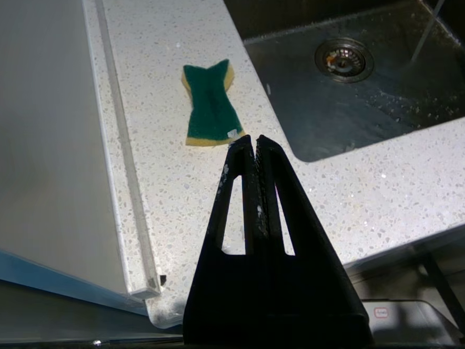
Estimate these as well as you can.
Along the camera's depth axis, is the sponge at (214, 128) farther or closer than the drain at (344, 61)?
Closer
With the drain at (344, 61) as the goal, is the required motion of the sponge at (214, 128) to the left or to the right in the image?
Right
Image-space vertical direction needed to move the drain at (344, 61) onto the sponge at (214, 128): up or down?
Down
